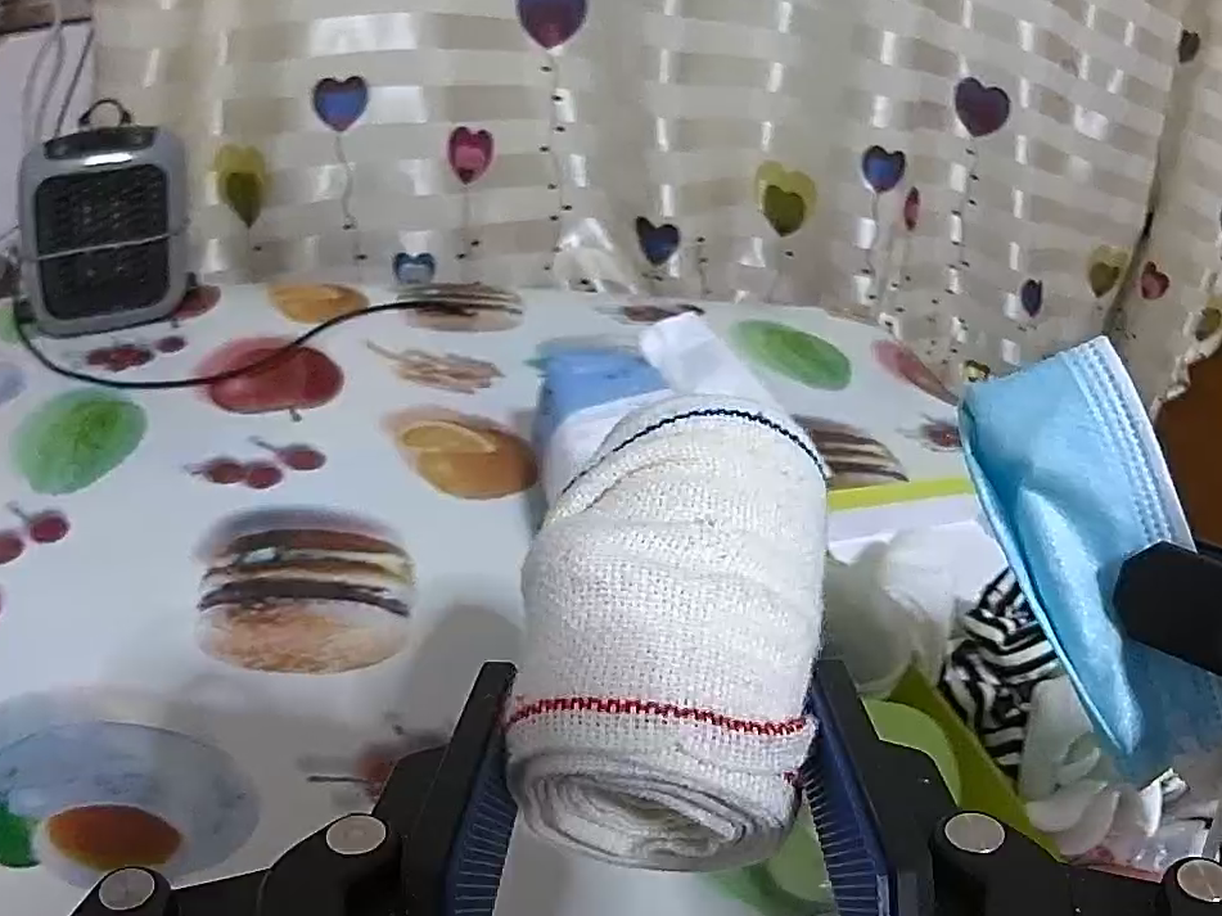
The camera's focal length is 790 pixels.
- gripper opening for the rolled white cloth: 41 mm
- shallower of the small grey heater and the rolled white cloth: the rolled white cloth
